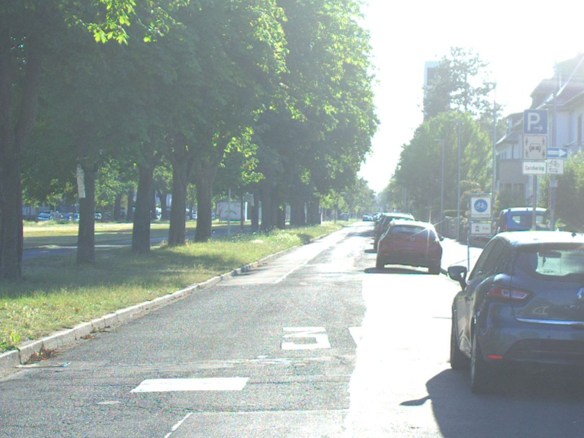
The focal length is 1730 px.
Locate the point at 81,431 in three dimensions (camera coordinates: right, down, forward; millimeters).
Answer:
(-1651, 1659, 13496)

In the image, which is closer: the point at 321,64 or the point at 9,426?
the point at 9,426

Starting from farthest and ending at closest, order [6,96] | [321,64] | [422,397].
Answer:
[321,64] > [6,96] > [422,397]

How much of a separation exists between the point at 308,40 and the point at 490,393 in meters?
39.0

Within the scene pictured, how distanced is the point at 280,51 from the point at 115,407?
1137 inches

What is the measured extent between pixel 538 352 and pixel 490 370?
47 centimetres

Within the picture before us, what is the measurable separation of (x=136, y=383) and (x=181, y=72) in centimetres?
2228

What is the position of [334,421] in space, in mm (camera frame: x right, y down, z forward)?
(336, 1612, 13836)

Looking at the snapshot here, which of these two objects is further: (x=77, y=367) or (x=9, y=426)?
(x=77, y=367)

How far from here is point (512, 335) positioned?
48.3 feet

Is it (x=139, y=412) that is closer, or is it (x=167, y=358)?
(x=139, y=412)

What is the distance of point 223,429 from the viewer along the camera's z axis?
13449mm

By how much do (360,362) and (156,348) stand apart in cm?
397

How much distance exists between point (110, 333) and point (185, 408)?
9.41 m

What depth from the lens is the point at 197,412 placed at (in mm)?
14737

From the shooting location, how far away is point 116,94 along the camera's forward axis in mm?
37133

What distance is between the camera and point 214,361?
20.6 metres

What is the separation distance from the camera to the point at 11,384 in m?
17.8

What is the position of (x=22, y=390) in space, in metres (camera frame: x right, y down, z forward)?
(-2.72, 1.72, 17.33)

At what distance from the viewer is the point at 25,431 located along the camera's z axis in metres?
13.5

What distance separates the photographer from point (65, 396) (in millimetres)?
16356

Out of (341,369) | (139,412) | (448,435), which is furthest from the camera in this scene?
(341,369)

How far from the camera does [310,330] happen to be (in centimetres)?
2558
